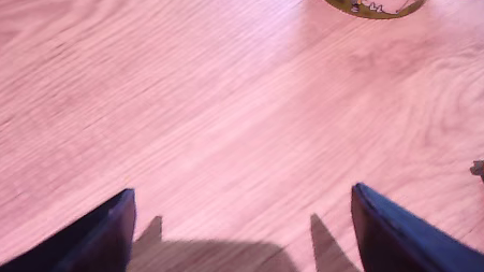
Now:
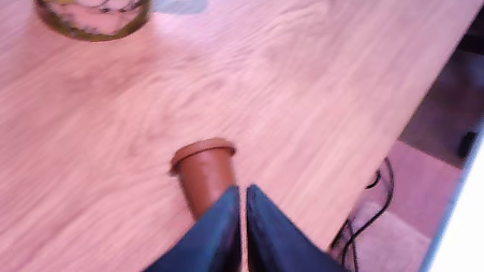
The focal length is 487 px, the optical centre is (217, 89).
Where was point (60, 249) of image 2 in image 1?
hidden
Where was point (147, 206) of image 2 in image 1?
[451, 203]
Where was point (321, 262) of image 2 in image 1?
on the gripper
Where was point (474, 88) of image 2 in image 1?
out of view
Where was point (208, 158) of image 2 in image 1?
out of view
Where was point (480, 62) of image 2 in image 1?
out of view
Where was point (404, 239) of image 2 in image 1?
out of view
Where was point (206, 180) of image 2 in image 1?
out of view
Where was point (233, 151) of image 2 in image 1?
out of view
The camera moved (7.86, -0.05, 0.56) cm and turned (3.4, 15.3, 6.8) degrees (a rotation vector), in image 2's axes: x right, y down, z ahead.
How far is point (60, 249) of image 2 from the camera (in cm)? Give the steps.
In image 1: hidden, so can't triangulate
Estimated depth ~ 20.1 cm
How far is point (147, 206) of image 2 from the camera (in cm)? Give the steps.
In image 1: (451, 203)
Lens distortion: small
Without the rotation = (451, 203) rotated by (-3.4, -15.3, -6.8) degrees = (321, 203)
Disparity in x = 321 - 147 = 174 px
Pixels from centre = 321 - 217 = 104 px
Depth = (focal length * move right - pixels from centre * move ahead) / disparity = (487 * 7.86 - 104 * 0.56) / 174 = (3827.82 - 58.24) / 174 = 3769.58 / 174 = 21.7 cm
